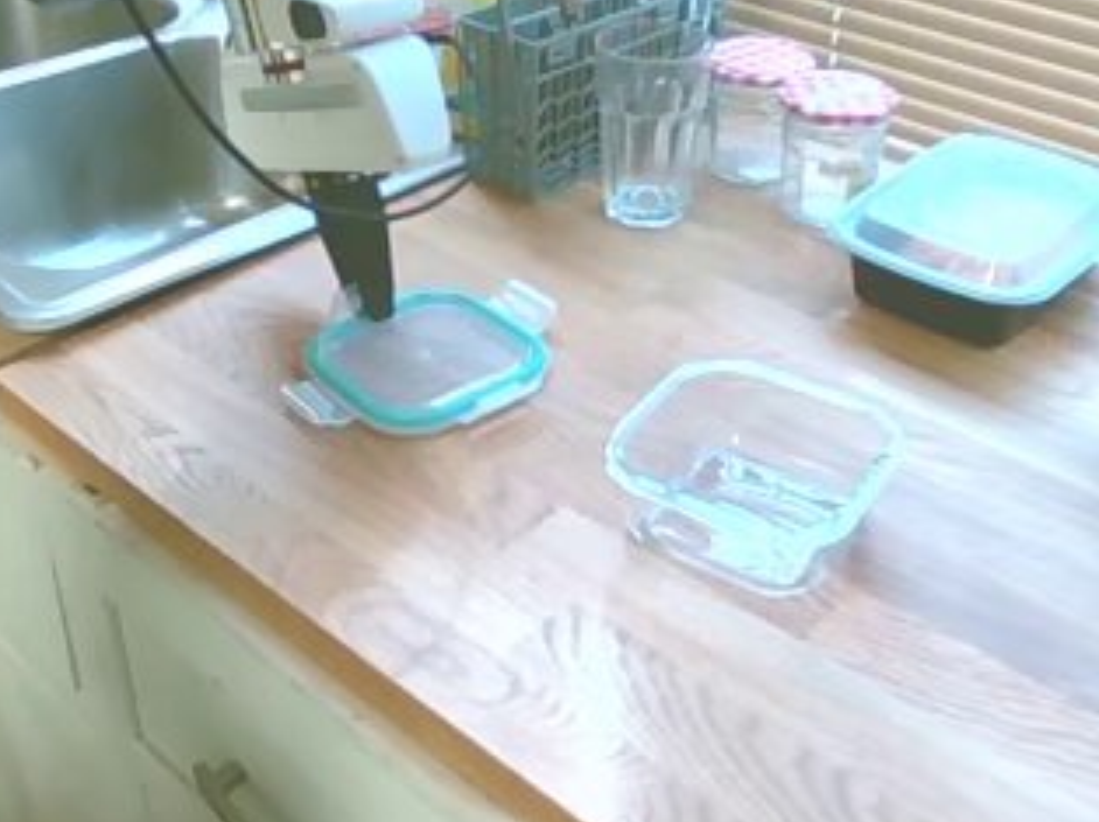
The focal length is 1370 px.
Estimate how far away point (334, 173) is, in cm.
83.8
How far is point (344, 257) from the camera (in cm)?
86.3
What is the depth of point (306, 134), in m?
0.834
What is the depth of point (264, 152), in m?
0.882
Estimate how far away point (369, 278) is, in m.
0.856
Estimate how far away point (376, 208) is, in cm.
84.6
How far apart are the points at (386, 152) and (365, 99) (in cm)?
3.2
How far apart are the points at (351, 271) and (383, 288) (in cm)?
2.3
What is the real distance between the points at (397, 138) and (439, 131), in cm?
2.8
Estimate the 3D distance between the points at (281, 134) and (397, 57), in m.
0.132
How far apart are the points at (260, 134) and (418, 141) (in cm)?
15.9
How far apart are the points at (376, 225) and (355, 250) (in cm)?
2.0
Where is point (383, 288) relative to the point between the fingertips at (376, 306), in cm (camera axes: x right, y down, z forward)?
0.6, -1.1, -1.0
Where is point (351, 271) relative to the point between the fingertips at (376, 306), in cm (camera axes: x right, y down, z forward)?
-1.4, -2.2, -1.2
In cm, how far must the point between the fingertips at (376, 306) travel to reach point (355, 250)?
4.5
